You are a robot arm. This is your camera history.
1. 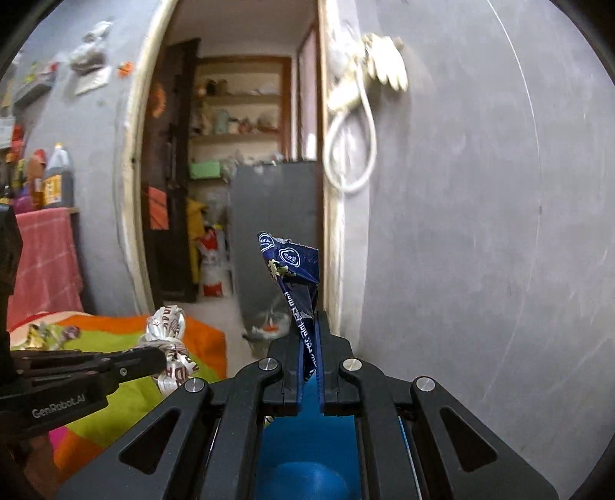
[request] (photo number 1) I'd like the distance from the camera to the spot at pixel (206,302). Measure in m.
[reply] 1.52 m.
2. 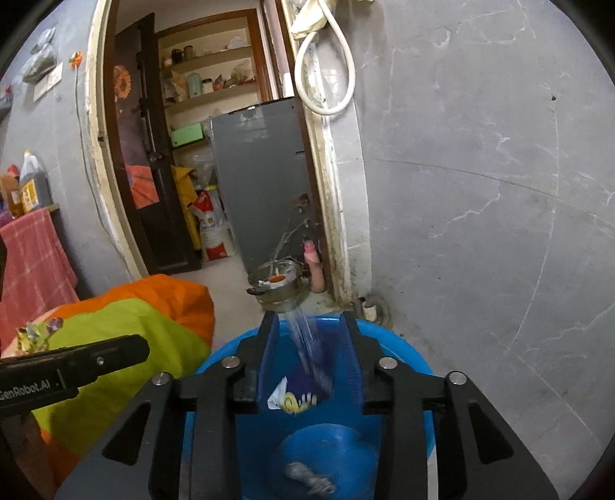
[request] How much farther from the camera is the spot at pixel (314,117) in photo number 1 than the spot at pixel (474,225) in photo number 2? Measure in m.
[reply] 0.99 m.
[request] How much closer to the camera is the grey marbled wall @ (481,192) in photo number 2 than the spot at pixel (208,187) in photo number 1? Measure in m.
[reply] 1.37 m.
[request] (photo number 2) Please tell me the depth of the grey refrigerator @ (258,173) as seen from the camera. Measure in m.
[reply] 0.99 m.
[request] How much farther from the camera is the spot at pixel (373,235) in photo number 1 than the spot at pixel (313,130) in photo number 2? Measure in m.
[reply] 0.13 m.
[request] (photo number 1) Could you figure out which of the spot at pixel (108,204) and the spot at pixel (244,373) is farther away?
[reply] The spot at pixel (108,204).
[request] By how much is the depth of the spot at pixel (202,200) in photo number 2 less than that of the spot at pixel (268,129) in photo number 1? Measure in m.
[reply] 0.38 m.
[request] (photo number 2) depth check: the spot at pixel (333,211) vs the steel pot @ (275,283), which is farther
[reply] The steel pot @ (275,283).
